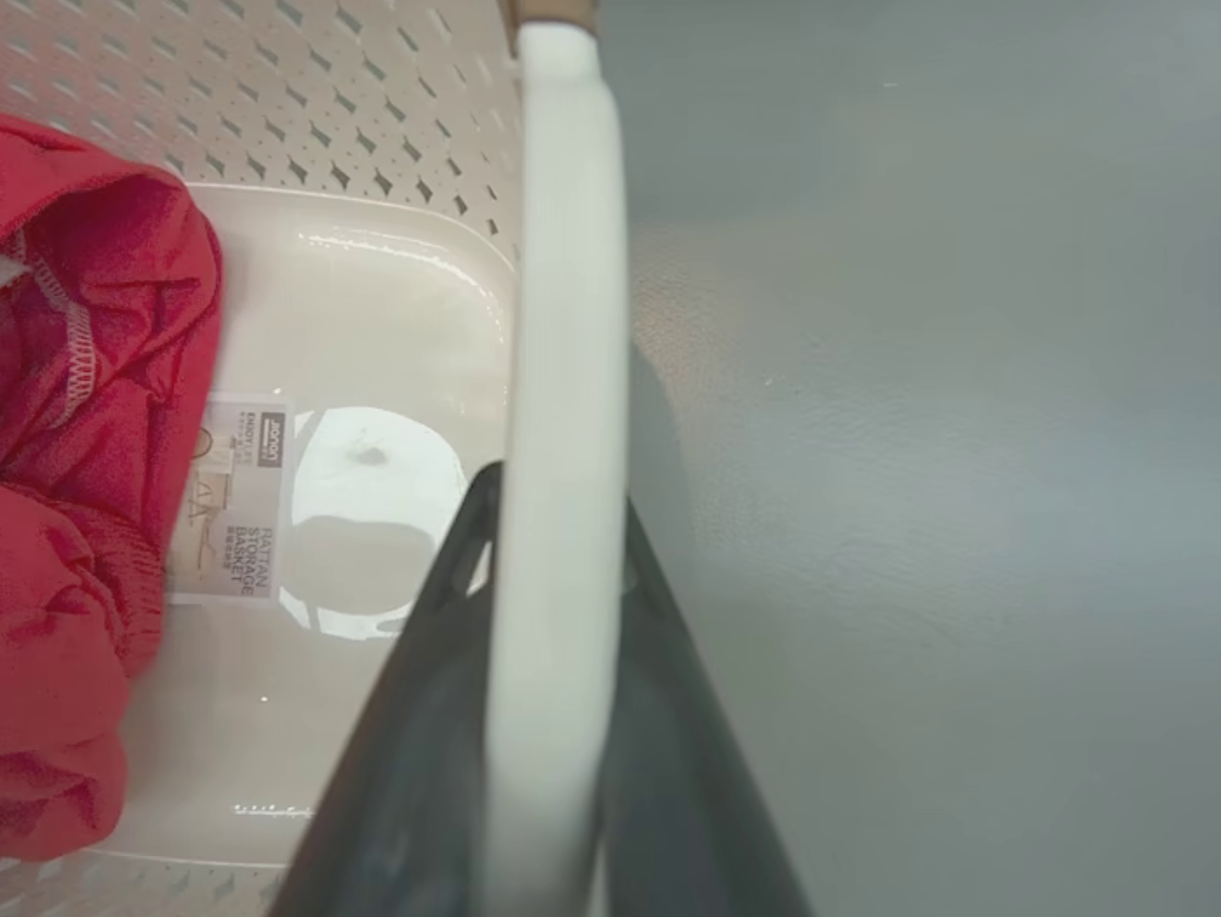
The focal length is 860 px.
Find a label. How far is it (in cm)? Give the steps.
Position in the image: (225, 542)
Opposite edges: (223, 597), (235, 397)
Span in the image = √((235 − 223)² + (597 − 397)²) = 200 px
Physical span ≈ 5.0 cm
Distance from the camera = focal length × physical span ÷ span in the image = 860 × 5.0 ÷ 200 = 21.5 cm
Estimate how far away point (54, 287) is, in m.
0.194
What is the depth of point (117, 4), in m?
0.175
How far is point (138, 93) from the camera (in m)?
0.194
